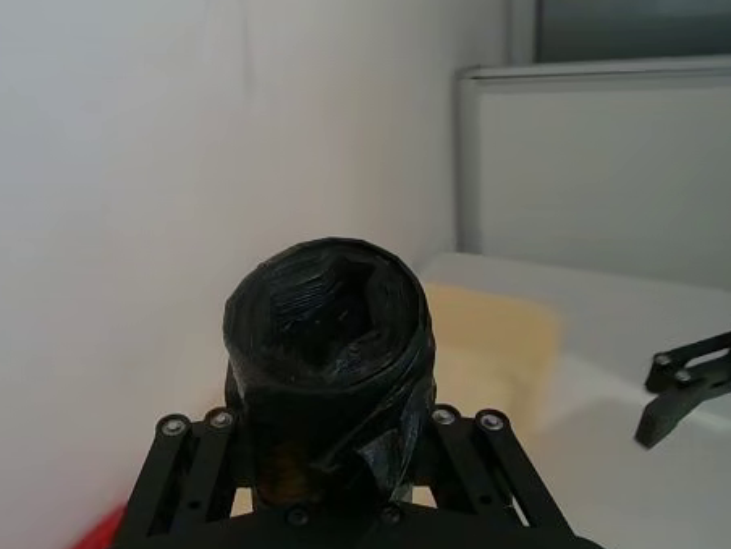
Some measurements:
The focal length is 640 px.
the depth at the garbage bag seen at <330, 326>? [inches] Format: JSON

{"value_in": 5.9}

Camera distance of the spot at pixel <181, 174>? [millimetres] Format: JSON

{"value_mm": 488}

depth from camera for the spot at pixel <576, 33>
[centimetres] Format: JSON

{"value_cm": 110.6}

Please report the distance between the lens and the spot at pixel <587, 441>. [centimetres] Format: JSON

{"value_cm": 62.0}

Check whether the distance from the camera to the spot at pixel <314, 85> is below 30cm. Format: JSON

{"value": false}

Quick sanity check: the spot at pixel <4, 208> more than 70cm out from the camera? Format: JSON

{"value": false}

